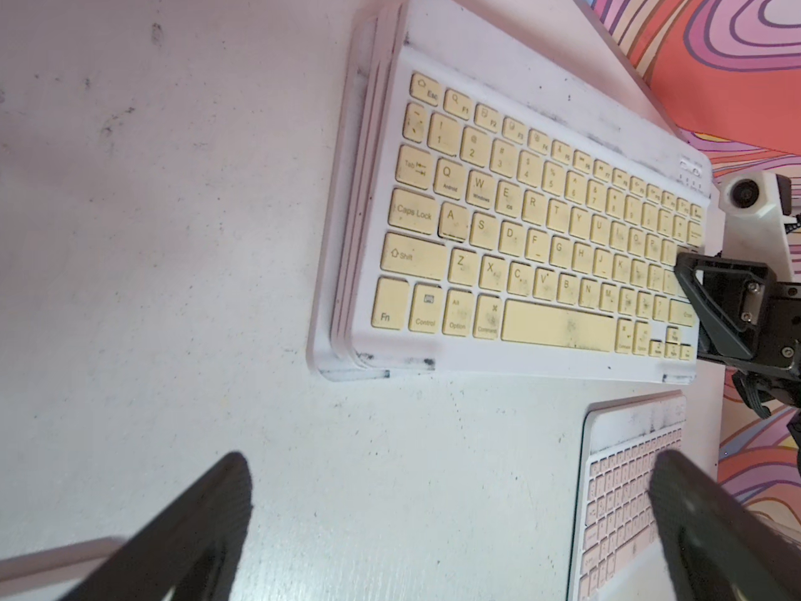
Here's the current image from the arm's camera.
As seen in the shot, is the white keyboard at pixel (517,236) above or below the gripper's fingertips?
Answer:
Above
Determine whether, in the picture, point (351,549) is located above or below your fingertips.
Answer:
Below
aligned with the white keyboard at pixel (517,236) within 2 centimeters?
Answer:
No
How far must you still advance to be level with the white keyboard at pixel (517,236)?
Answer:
5.1 inches
